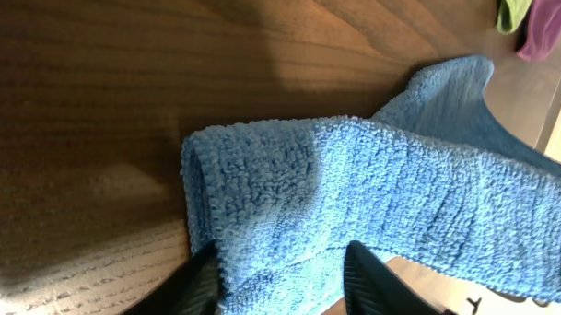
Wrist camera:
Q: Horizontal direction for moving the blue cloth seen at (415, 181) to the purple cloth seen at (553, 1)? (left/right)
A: right
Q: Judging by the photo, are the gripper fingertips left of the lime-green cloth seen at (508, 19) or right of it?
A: left
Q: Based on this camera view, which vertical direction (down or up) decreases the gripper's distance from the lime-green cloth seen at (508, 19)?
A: up
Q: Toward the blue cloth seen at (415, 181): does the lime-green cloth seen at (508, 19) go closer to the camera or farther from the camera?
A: closer
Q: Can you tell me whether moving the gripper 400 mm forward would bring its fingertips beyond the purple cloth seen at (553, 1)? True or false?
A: true
